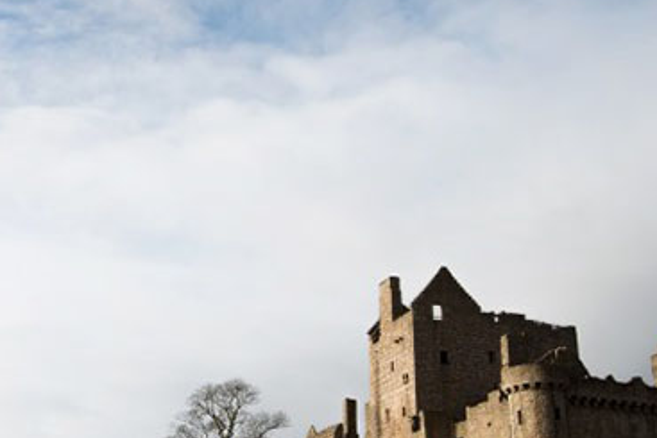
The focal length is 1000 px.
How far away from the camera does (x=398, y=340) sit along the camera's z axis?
56578 millimetres

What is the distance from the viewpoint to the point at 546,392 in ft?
147

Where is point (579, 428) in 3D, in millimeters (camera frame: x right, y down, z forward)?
(10720, 9145, 45818)

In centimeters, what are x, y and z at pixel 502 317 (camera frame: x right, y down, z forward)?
(956, 556, 5845)

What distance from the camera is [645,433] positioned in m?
47.9

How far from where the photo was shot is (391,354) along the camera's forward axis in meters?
57.0

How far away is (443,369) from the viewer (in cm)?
5541

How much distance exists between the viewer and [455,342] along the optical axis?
5624 centimetres

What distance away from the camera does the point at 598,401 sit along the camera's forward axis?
46.8 m

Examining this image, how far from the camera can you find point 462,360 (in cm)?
5608

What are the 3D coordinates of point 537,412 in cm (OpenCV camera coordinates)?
(872, 823, 4438)

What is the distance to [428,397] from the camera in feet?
179

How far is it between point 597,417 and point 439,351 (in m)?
10.9
